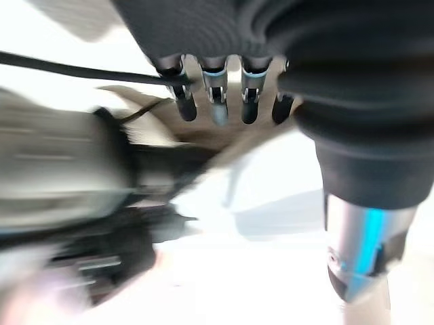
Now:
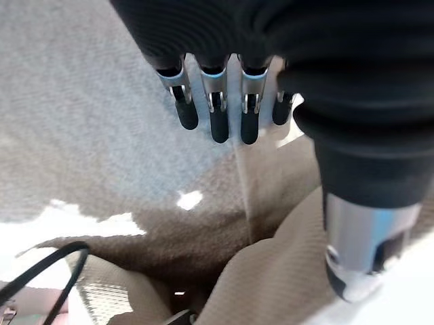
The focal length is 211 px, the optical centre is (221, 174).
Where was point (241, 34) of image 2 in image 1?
on the gripper
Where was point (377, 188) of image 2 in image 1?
on the gripper
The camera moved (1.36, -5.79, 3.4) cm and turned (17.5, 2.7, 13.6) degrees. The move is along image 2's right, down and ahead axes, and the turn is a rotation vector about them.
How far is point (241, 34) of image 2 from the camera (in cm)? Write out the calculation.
Match in image 1: it moves with the camera, so can't triangulate
Depth by eye ≈ 6.1 cm
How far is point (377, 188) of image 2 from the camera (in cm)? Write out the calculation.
Match in image 1: it moves with the camera, so can't triangulate
Depth by eye ≈ 6.0 cm
